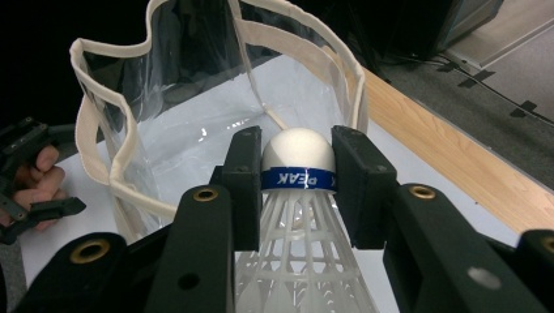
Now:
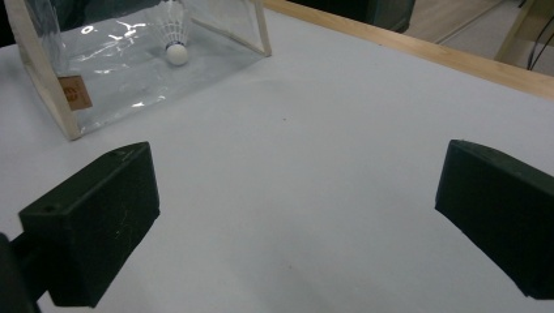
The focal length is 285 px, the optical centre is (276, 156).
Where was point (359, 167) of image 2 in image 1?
out of view
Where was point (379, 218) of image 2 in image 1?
out of view
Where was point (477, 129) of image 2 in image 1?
out of view
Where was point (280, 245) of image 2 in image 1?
out of view
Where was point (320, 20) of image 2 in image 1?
[408, 120]
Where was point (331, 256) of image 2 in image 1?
out of view
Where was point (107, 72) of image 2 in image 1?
hidden
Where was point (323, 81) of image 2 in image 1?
hidden
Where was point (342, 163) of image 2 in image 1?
out of view
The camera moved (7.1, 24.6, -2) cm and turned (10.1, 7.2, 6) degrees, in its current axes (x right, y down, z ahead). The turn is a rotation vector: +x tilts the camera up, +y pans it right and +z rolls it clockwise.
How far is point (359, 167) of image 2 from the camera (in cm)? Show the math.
Match in image 1: out of view, so can't triangulate
Depth ≈ 23.2 cm
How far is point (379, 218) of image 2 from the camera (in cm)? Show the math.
Match in image 1: out of view, so can't triangulate
Depth ≈ 19.9 cm
